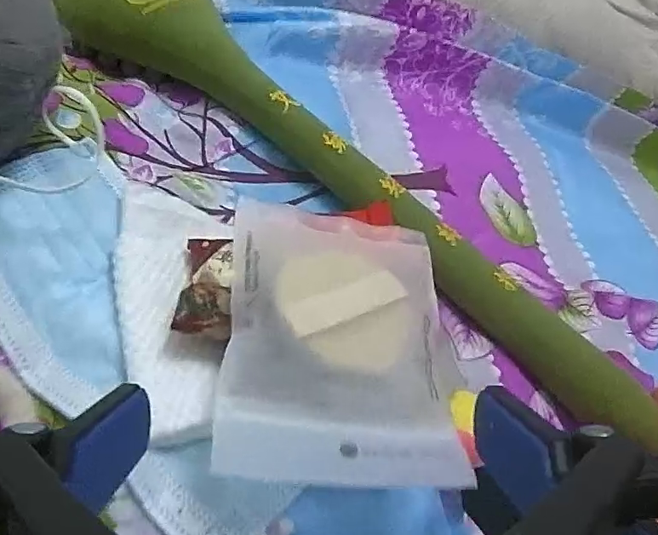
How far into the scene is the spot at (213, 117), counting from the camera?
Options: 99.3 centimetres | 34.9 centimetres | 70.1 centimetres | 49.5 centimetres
34.9 centimetres

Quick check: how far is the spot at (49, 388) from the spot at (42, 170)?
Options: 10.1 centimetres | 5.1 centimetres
10.1 centimetres

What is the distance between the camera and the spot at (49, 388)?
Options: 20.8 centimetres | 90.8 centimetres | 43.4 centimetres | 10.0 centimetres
20.8 centimetres

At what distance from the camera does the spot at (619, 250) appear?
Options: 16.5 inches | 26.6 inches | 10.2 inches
16.5 inches

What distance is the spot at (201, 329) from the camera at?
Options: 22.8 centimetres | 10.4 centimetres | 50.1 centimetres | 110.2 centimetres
22.8 centimetres

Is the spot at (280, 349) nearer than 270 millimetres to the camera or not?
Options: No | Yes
Yes

